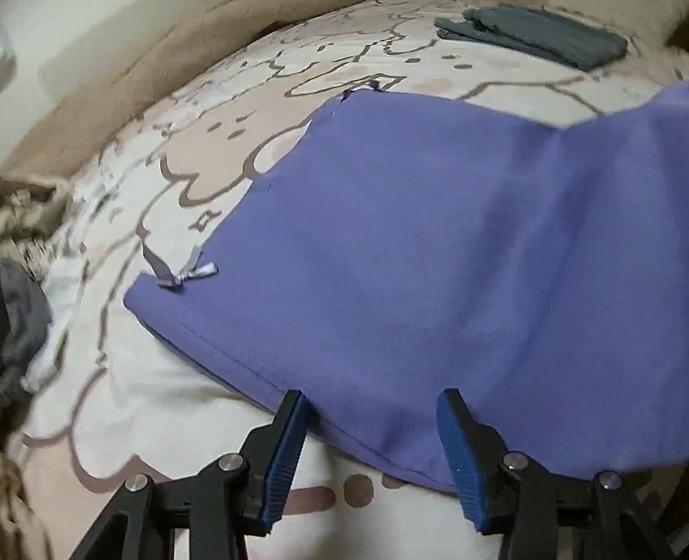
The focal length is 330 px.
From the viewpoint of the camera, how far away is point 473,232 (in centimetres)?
15.1

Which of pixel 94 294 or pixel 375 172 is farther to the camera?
pixel 94 294

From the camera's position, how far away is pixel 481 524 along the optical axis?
5.4 centimetres

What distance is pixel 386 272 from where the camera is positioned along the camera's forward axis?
0.504 feet

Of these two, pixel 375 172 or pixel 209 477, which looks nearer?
pixel 209 477

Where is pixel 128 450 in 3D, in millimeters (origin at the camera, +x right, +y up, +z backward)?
(-133, -97, -148)

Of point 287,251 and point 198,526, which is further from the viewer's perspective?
point 287,251

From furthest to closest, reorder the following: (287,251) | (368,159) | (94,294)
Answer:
(94,294) > (368,159) > (287,251)

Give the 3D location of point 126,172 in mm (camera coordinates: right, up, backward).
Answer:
(-376, 193, -458)

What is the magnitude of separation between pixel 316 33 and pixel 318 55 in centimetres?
29.4

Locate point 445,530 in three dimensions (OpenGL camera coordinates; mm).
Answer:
(35, -90, -90)

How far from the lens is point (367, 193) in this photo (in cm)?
18.7

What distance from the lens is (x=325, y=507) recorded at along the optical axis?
107 millimetres

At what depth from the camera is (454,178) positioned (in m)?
0.17

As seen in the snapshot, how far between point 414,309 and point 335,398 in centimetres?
5.0

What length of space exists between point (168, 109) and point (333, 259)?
77.4 cm

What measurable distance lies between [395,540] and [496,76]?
43.3 cm

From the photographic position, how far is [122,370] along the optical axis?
0.19 m

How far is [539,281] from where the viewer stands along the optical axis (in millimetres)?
129

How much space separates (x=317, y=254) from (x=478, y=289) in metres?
0.08

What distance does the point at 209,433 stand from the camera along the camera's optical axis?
0.470 feet

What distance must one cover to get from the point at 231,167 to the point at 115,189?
0.914ft

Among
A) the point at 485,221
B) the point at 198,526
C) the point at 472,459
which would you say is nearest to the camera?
the point at 198,526
